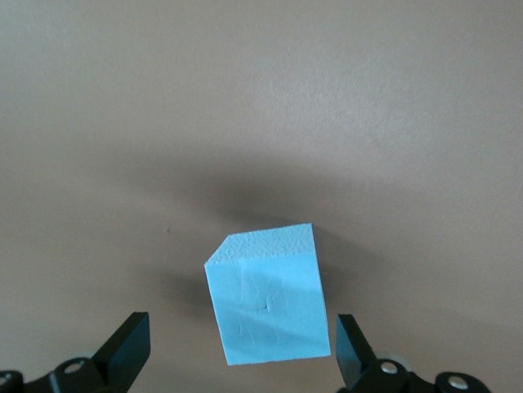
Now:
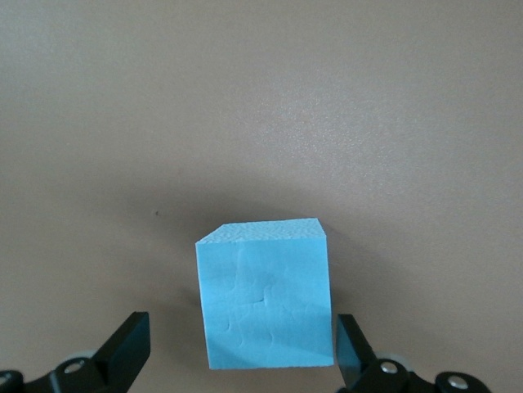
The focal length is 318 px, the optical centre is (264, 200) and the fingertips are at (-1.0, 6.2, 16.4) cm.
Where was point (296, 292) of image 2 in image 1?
[294, 299]
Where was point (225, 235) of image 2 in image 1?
[229, 252]
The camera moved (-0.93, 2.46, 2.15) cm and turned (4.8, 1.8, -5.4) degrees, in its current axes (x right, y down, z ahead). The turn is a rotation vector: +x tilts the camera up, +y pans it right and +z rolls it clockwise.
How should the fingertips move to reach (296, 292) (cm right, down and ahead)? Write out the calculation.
Same point in image 1: (294, 299)
Lens distortion: small
Corrected for the turn = (294, 299) rotated by (-4.8, -1.8, 5.4) degrees = (274, 331)
Disparity in y = 331 - 292 = 39 px
Pixels from centre = 331 - 200 = 131 px
Depth = (focal length · move down - pixels from centre · move ahead) / disparity = (318 · 2.46 - 131 · 2.15) / 39 = (782.28 - 281.65) / 39 = 500.63 / 39 = 12.8 cm
Right of the camera = (x - centre x) · depth / focal length = (296 - 264) · 12.8 / 318 = 1.3 cm
Down from the camera = (y - centre y) · depth / focal length = (292 - 200) · 12.8 / 318 = 3.7 cm
From the fingertips = (right, down, depth) - fingertips = (1.3, 3.7, 12.8) - (-1.0, 6.2, 16.4) = (2.3, -2.5, -3.6) cm
Would the fingertips close on that exact spot? no
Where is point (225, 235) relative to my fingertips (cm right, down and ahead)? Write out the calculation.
Same point in image 1: (229, 252)
Lens distortion: small
Corrected for the turn = (229, 252) rotated by (-4.8, -1.8, 5.4) degrees = (212, 276)
Disparity in y = 276 - 235 = 41 px
Pixels from centre = 276 - 200 = 76 px
Depth = (focal length · move down - pixels from centre · move ahead) / disparity = (318 · 2.46 - 76 · 2.15) / 41 = (782.28 - 163.4) / 41 = 618.88 / 41 = 15.1 cm
Right of the camera = (x - centre x) · depth / focal length = (225 - 264) · 15.1 / 318 = -1.9 cm
Down from the camera = (y - centre y) · depth / focal length = (235 - 200) · 15.1 / 318 = 1.7 cm
From the fingertips = (right, down, depth) - fingertips = (-1.9, 1.7, 15.1) - (-1.0, 6.2, 16.4) = (-0.9, -4.5, -1.3) cm
Would the fingertips close on that exact spot? no
